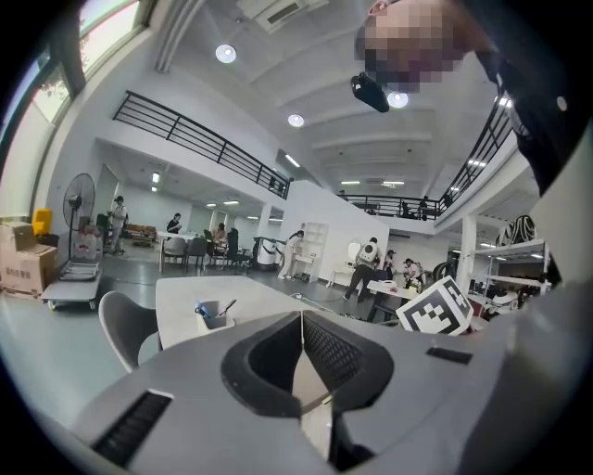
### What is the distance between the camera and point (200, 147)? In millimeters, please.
about 2818 millimeters

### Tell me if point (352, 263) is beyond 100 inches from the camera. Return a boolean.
true

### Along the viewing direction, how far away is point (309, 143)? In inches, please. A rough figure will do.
about 228 inches

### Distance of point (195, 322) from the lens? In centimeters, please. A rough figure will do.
about 40 centimeters

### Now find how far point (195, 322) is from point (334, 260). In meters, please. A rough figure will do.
about 4.08 meters

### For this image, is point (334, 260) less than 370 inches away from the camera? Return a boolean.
true

